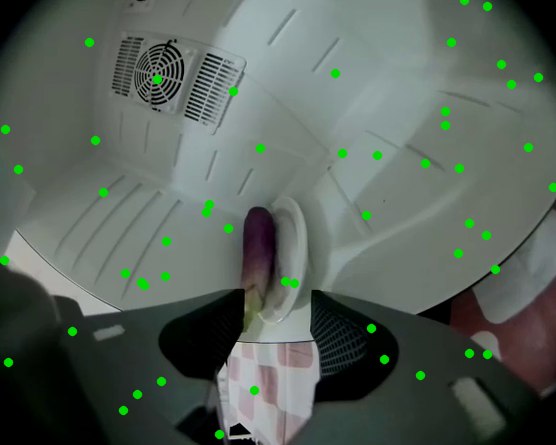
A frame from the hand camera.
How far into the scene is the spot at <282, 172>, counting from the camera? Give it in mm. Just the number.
227
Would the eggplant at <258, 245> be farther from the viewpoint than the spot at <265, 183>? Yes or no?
no
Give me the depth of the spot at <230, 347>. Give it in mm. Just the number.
75
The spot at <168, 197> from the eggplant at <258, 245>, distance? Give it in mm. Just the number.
183
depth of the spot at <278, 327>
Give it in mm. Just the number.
159
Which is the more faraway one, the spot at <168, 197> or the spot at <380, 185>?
spot at <168, 197>
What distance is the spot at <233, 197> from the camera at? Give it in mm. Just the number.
258
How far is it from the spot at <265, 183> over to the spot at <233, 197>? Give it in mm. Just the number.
66
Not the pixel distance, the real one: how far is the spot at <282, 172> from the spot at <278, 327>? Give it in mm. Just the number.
223
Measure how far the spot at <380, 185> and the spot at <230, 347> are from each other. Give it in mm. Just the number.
167
